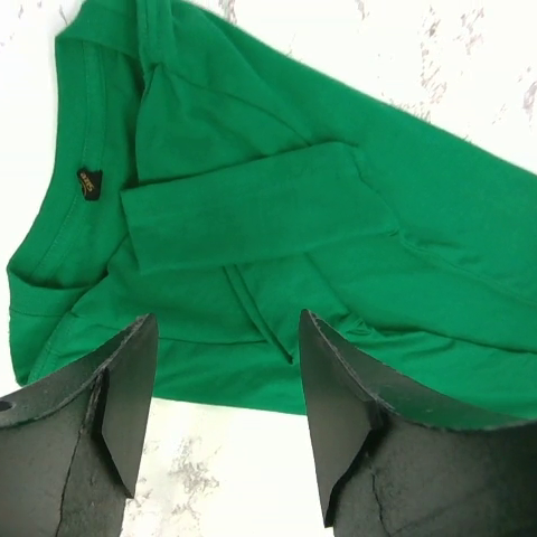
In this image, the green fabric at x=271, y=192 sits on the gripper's right.
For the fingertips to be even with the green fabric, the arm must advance 5.6 inches.
